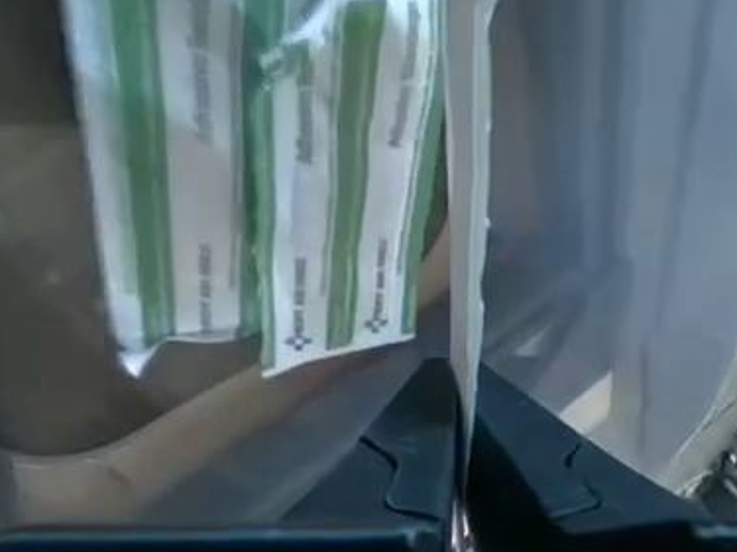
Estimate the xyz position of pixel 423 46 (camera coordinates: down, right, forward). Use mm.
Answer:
(-45, 11, 124)

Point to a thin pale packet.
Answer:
(466, 158)

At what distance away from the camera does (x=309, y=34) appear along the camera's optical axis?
11.5cm

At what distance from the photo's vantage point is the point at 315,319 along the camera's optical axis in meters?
0.15

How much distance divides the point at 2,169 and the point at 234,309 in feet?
0.17

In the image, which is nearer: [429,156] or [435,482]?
[435,482]

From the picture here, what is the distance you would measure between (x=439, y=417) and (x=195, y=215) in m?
0.07

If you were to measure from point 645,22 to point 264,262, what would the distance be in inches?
5.08

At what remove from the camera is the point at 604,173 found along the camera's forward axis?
0.21 metres

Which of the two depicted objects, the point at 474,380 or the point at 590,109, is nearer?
the point at 474,380

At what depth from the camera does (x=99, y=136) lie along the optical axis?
111mm

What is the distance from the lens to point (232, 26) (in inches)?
4.32

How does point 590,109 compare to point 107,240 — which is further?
point 590,109

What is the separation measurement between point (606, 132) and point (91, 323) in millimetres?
155

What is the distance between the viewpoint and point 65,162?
11.4 cm

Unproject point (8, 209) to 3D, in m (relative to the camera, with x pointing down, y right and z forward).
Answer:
(-0.012, -0.062, 0.114)

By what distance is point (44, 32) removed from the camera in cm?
10.1

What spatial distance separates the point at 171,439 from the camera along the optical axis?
0.17 m
